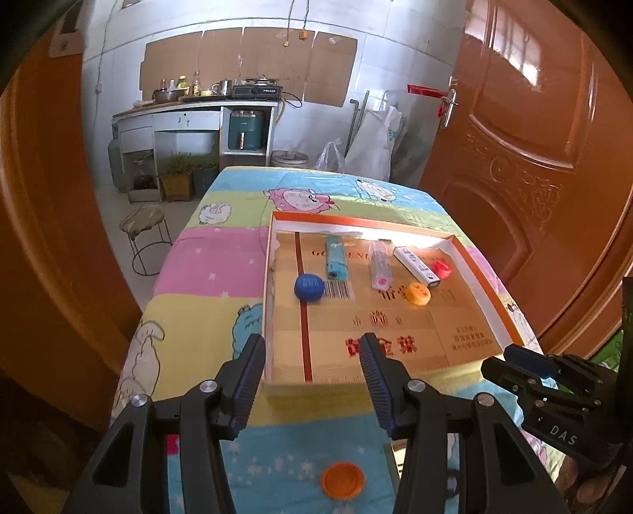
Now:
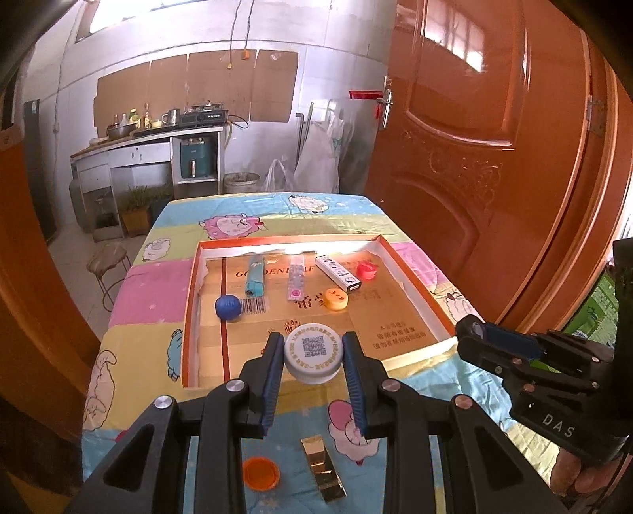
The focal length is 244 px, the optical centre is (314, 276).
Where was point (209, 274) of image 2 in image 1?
[280, 249]
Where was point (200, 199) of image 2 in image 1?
[260, 169]
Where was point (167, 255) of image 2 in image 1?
[228, 221]
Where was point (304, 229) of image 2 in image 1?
[378, 216]
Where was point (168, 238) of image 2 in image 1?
[228, 203]
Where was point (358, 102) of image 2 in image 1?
[415, 98]
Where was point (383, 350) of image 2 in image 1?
[459, 352]
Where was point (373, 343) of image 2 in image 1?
[451, 344]
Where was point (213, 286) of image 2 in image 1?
[285, 262]
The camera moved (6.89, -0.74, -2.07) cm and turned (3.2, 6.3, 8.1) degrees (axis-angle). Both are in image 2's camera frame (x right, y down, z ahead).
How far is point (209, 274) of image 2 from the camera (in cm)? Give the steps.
In image 1: (280, 249)
Lens distortion: too large to triangulate
Depth ≈ 32.0 cm
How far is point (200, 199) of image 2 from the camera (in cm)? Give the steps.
In image 1: (260, 169)
Lens distortion: too large to triangulate
Depth ≈ 53.5 cm
